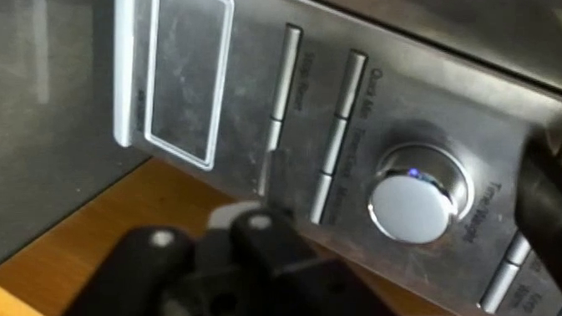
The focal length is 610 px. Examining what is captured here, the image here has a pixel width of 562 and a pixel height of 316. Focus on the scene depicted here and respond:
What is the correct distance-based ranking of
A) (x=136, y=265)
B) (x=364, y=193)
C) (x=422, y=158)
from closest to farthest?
(x=136, y=265) → (x=422, y=158) → (x=364, y=193)

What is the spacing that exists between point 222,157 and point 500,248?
0.102m

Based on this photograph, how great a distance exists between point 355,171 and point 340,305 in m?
0.107

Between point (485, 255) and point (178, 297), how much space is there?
0.349ft

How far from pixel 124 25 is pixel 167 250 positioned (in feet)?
0.432

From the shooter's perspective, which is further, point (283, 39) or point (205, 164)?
point (205, 164)

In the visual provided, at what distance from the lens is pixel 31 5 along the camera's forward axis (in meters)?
0.206

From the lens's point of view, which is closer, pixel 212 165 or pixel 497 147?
pixel 497 147

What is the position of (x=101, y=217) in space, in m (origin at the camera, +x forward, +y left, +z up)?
(0.278, 0.080, -0.026)

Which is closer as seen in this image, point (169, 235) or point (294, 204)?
point (169, 235)

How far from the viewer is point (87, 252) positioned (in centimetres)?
26.3

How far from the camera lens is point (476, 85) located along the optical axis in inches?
6.36

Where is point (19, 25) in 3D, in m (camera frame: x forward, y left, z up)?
(0.206, 0.087, 0.044)

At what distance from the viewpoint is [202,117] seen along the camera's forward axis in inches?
8.78

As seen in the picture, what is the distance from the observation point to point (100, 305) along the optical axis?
98mm

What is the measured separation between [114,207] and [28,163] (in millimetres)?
53

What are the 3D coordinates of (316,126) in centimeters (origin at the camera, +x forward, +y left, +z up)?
(19.6, -1.2, 1.0)

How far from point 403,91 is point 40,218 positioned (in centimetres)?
16.6

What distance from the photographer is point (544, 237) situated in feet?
0.509

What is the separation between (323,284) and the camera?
9.6 centimetres

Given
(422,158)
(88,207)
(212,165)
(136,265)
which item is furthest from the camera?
(88,207)

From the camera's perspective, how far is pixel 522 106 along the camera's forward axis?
6.19 inches

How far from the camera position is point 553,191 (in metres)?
0.149
